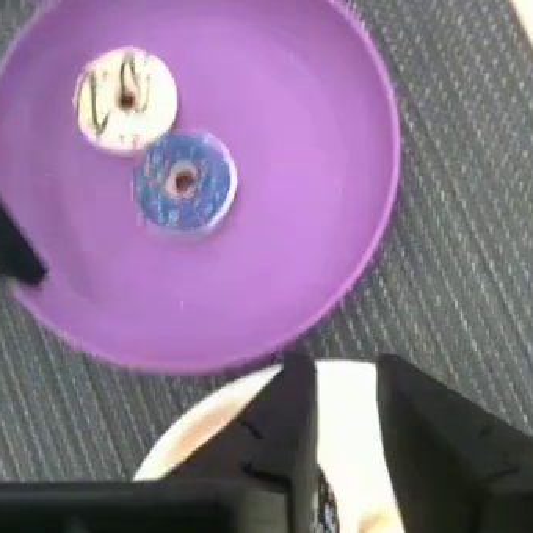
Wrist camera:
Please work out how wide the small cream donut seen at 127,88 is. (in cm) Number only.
4.9
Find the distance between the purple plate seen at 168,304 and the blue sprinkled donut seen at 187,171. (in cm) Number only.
6.2
